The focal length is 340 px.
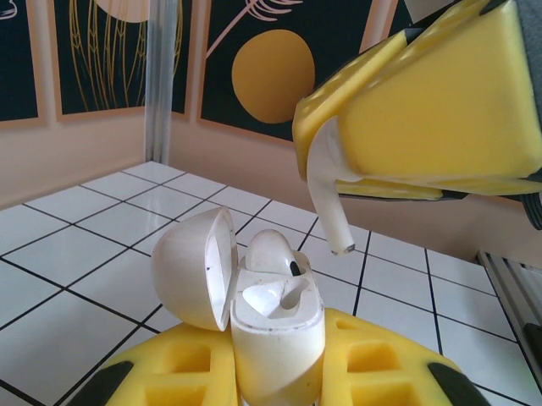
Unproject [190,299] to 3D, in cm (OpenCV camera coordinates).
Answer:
(-1.5, 1.8, 6.4)

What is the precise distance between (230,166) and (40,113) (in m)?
0.37

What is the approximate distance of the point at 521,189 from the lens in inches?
3.24

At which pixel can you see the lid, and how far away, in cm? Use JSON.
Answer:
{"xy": [193, 269], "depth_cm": 6.3}

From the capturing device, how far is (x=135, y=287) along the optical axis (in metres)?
0.38

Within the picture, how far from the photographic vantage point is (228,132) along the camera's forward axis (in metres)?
0.74

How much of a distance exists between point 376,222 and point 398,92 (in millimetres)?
651

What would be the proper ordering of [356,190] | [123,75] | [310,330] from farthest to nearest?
[123,75] → [356,190] → [310,330]

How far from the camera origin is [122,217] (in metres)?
0.51

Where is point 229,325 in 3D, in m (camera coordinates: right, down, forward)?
(-0.008, 0.025, 0.070)

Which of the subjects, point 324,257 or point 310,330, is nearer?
point 310,330

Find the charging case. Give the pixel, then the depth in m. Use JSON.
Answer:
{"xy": [279, 339], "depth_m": 0.062}

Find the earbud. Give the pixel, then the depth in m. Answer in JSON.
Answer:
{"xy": [326, 199], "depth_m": 0.080}

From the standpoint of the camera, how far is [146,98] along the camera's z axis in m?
0.74

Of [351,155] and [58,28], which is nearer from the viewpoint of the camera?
[351,155]

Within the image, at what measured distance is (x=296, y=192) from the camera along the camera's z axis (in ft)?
2.39

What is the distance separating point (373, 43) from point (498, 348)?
0.51m

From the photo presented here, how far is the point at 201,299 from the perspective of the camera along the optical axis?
63mm

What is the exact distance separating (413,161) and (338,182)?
0.063 feet

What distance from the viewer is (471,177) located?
0.07 metres
